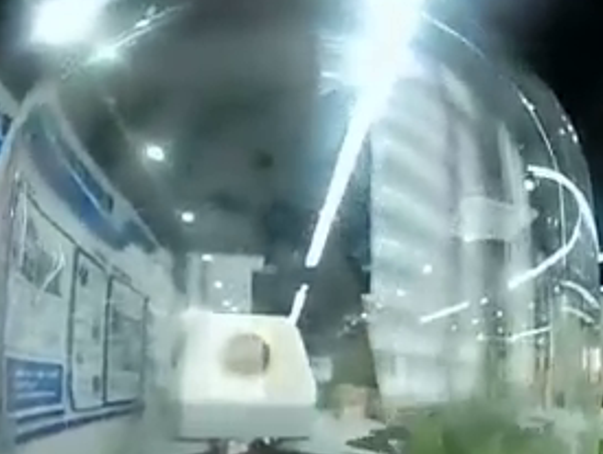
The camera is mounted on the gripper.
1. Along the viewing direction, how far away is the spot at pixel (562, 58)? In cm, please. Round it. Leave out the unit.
223
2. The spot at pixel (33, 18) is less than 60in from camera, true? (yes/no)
no
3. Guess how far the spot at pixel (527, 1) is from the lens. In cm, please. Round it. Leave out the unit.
197
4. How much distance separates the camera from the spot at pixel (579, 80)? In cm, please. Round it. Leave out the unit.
233
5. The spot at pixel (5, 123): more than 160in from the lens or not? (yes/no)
no
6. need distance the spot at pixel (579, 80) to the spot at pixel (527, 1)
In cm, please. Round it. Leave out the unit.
66
